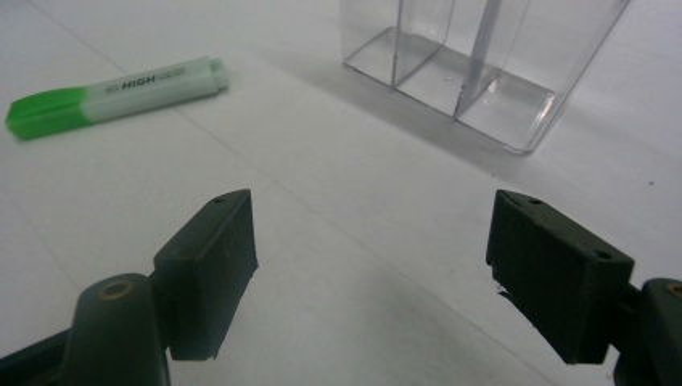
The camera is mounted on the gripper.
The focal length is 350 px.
Could you estimate how far the highlighter at pixel (111,95) is from the camera?
7.8in
What's the range from the camera to the spot at (640,340)?
2.4in
Report the point-to-point distance between the spot at (103,90) and the highlighter at pixel (111,95).
0.3in
Estimate how far the spot at (640,340) lies from the spot at (501,69) in the physical scene.
7.3in
Can you tell how much farther the camera is from the spot at (501,69) than from the spot at (338,229)?
2.0in
Which one is closer up, the spot at (309,370) or the spot at (39,87)?
The spot at (309,370)
